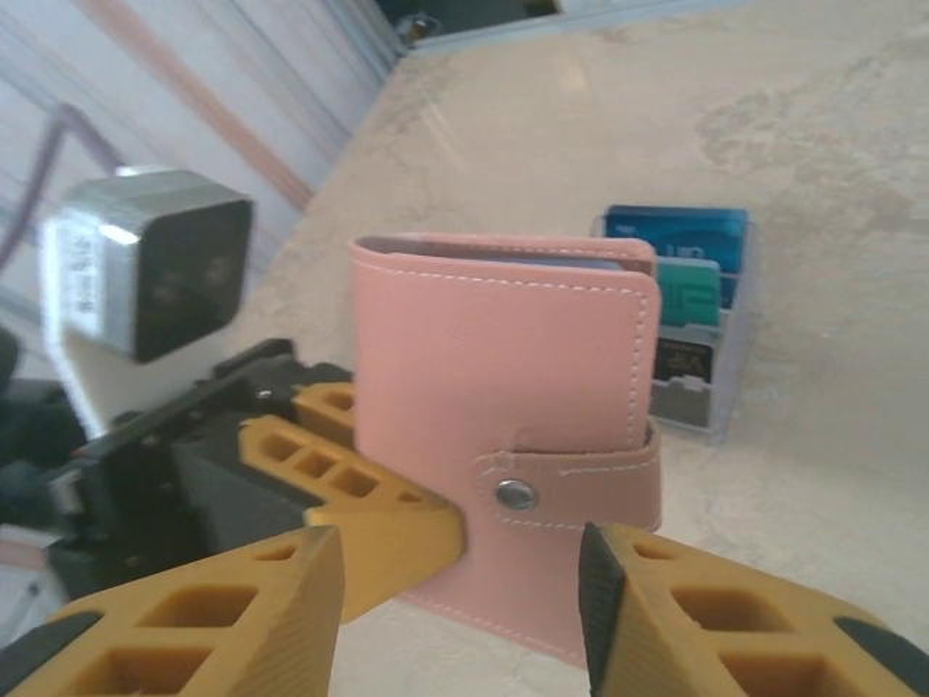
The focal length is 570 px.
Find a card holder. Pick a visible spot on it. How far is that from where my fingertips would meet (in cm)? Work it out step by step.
Where the fingertips would meet: at (465, 551), depth: about 9.4 cm
Card holder: at (501, 378), depth: about 13.0 cm
Ahead = object depth - fingertip depth = 13.0 - 9.4 = 3.6 cm
Right of the fingertips: about 0.8 cm
Down from the fingertips: about -2.6 cm
Distance = sqrt(ahead^2 + right^2 + down^2) = sqrt(3.6^2 + 0.8^2 + (-2.6)^2) = 4.5 cm
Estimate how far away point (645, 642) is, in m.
0.065
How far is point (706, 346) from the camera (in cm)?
32.2
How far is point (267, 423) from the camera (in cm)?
16.1
